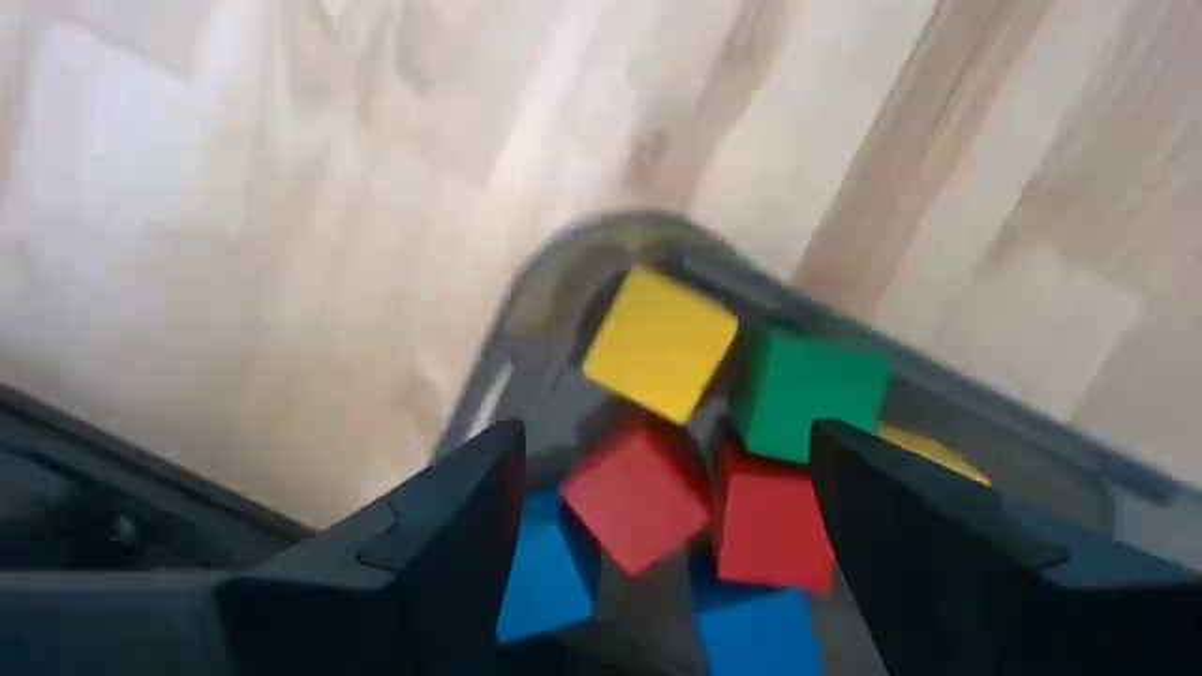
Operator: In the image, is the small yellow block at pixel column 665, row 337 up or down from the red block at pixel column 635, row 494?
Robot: up
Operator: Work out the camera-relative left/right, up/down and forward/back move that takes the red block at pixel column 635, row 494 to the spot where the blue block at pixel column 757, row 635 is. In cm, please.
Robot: right by 3.3 / down by 3.9 / forward by 0.2
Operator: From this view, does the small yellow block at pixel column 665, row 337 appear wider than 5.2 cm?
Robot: No.
